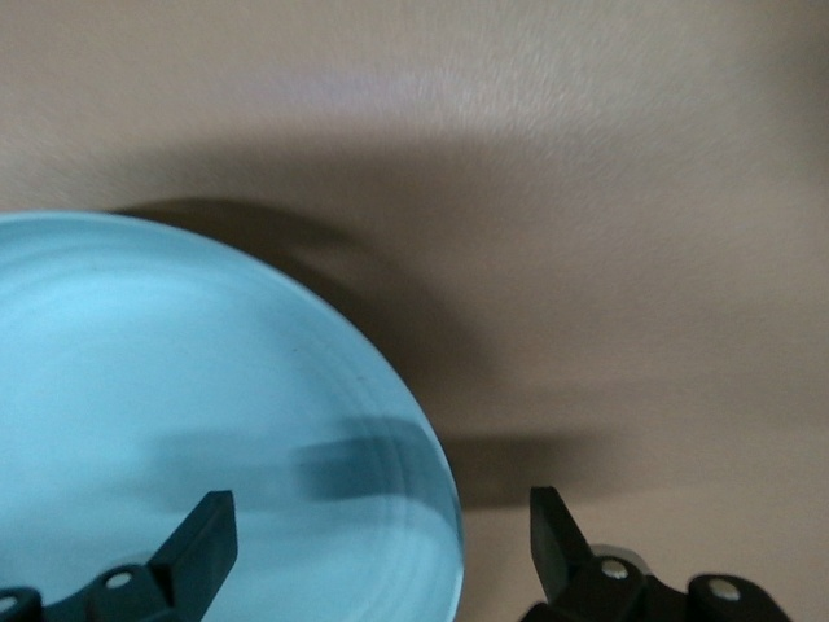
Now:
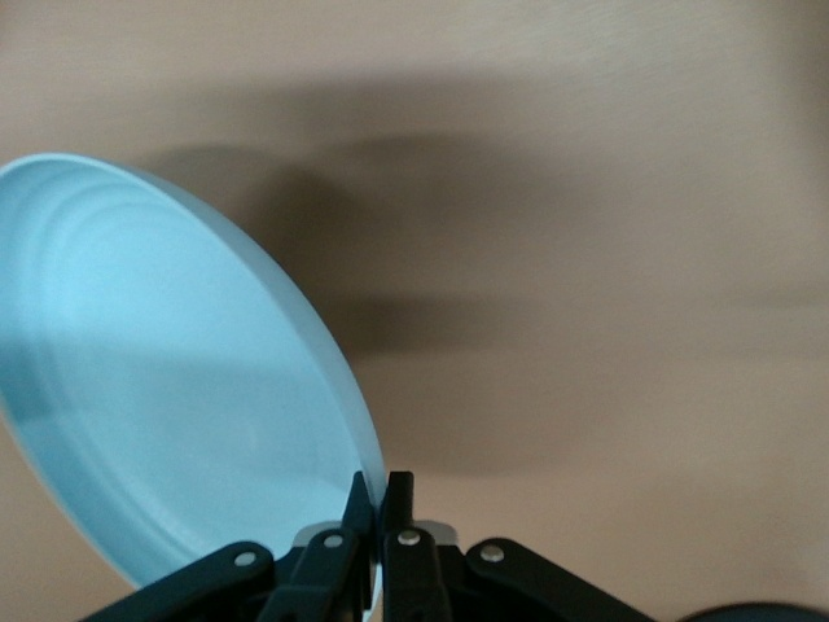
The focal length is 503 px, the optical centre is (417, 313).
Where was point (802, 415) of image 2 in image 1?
out of view
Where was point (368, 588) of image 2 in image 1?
on the gripper
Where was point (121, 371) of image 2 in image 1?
out of view
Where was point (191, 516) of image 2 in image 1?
out of view
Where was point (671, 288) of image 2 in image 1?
[645, 413]
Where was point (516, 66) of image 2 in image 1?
[347, 106]
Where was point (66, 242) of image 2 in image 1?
out of view
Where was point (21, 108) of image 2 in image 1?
out of view
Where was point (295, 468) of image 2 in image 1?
out of view
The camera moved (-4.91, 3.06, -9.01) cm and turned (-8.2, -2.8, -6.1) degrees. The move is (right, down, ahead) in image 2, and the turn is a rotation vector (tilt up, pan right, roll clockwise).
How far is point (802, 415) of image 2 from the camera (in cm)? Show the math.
In image 1: out of view, so can't triangulate
Estimated depth ≈ 27.5 cm
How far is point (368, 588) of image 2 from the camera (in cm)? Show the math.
In image 1: it moves with the camera, so can't triangulate
Estimated depth ≈ 12.9 cm
